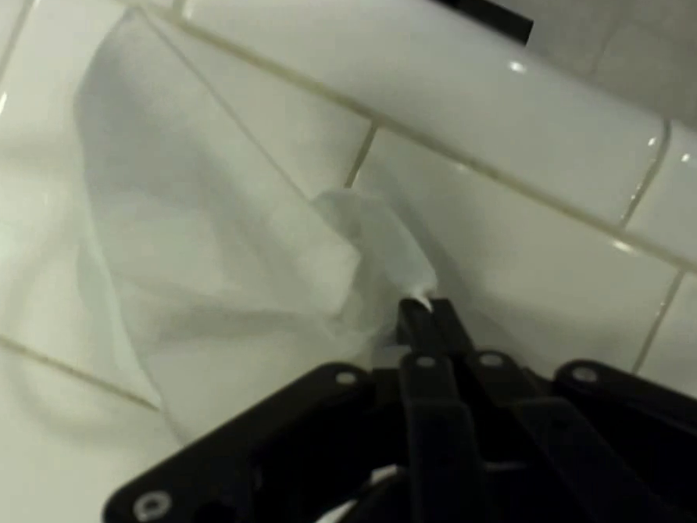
[request] Which is further off, the point at 284,116 or the point at 177,495?
[reply] the point at 284,116
[request] What's the camera depth reading for the point at 222,170? A rough figure will do. Spell it out.
[reply] one hundred seventy-one millimetres
[request] Camera-to-point at 67,453 range? A rough figure will do. Spell it out.
[reply] one hundred eighty millimetres
[request] Could you estimate how far the point at 70,521 is from the camera? A rough figure will do. Spell it out.
[reply] one hundred eighty-one millimetres
[request] In this picture, how far from the camera is the point at 483,260? A rough figure will do. Spell it out.
[reply] one hundred eighty-three millimetres
[request] How far does the camera sit from the point at 151,244? A rough figure will do. Spell it out.
[reply] one hundred seventy-six millimetres
